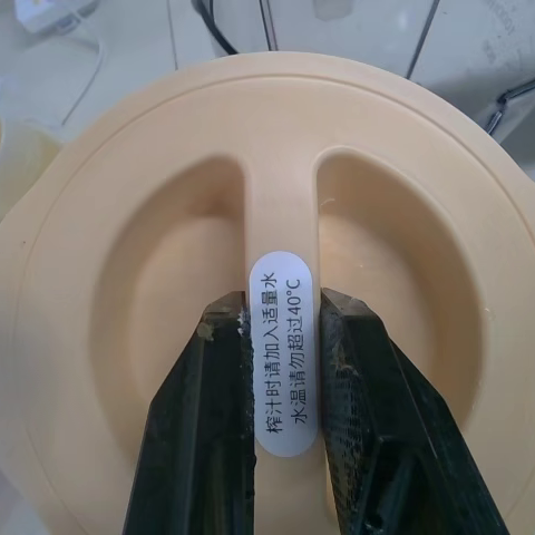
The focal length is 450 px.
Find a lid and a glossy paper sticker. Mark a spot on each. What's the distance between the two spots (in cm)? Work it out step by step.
Lid: pixel (158, 256), depth: about 11.8 cm
Glossy paper sticker: pixel (284, 351), depth: about 9.1 cm
Offset across the image: about 3.6 cm
Depth offset = 11.8 - 9.1 = 2.7 cm
Total distance = sqrt(offset across the image^2 + depth offset^2) = sqrt(3.6^2 + 2.7^2) = 4.5 cm
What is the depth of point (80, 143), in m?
0.109
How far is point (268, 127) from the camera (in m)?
0.106
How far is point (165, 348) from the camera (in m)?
0.115
